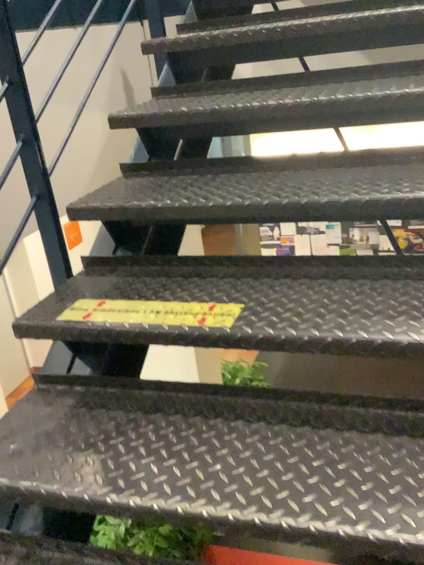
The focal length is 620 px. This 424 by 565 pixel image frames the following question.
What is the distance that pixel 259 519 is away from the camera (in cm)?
96

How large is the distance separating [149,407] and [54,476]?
0.24 meters

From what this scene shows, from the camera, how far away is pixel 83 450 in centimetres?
118

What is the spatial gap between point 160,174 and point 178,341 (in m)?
0.59

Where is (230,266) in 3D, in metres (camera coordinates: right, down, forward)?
(0.04, -0.04, 1.48)

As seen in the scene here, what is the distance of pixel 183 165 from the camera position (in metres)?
1.70

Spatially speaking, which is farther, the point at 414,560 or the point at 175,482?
the point at 175,482

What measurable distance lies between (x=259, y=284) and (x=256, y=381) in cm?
24

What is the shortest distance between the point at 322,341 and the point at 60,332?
1.84ft

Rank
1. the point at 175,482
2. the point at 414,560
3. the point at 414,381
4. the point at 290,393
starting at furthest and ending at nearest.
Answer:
the point at 290,393 > the point at 414,381 > the point at 175,482 > the point at 414,560

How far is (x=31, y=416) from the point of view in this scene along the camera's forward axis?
133cm

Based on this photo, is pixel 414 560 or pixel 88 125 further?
pixel 88 125

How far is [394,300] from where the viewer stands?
3.97ft

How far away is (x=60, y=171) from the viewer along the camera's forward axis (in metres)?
3.26

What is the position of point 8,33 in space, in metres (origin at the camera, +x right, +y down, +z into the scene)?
(-0.46, -0.57, 1.41)

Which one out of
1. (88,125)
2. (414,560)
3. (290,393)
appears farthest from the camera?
(88,125)

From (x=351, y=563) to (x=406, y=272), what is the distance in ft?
2.03

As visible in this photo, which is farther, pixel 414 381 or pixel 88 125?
pixel 88 125

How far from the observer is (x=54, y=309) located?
4.59 ft

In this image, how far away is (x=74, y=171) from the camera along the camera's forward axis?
3.38 meters

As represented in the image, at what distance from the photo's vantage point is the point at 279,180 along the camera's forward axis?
4.92 ft

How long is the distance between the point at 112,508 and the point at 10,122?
0.92 metres

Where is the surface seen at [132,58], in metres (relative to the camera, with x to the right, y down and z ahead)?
(-0.48, -1.34, 3.70)
